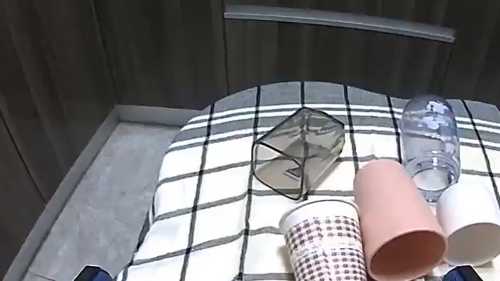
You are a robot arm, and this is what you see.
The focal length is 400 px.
(1) Can I get the width of the pink cup at x=402, y=230? Tell me briefly.
Solution: Just about 64 millimetres.
